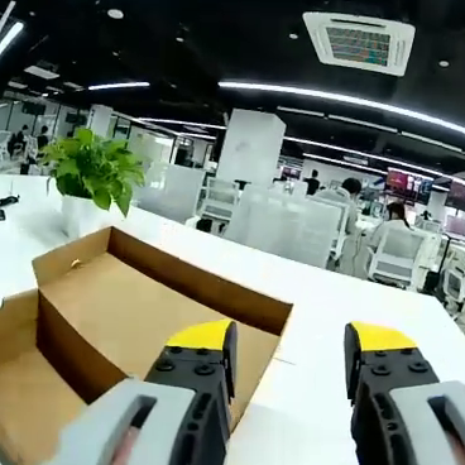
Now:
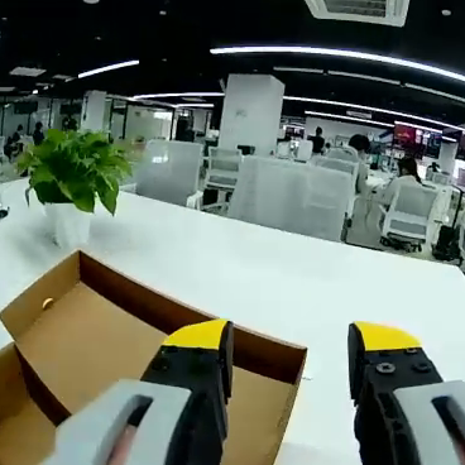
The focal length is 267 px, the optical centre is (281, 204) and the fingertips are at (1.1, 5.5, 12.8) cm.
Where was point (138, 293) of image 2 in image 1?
[165, 262]
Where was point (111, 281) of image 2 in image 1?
[140, 251]
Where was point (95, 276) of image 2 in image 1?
[124, 247]
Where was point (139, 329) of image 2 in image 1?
[161, 295]
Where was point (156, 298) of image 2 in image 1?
[181, 266]
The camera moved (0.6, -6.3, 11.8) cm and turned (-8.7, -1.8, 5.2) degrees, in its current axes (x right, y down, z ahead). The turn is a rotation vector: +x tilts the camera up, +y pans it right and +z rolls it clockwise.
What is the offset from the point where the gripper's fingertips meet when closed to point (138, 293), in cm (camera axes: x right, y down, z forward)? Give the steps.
Same point in image 1: (165, 262)
Lens distortion: too large to triangulate
Depth ~ 23.5 cm
Right of the camera ~ -14.8 cm
Down from the camera ~ 9.3 cm
Offset = (right, down, depth) - fingertips = (-14.8, 9.3, 23.5) - (1.1, 5.5, 12.8) = (-15.9, 3.8, 10.7) cm
Between the fingers? no
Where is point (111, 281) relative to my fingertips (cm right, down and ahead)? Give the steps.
Same point in image 1: (140, 251)
Lens distortion: too large to triangulate
Depth ~ 24.4 cm
Right of the camera ~ -18.9 cm
Down from the camera ~ 8.6 cm
Offset = (right, down, depth) - fingertips = (-18.9, 8.6, 24.4) - (1.1, 5.5, 12.8) = (-20.0, 3.1, 11.6) cm
Between the fingers? no
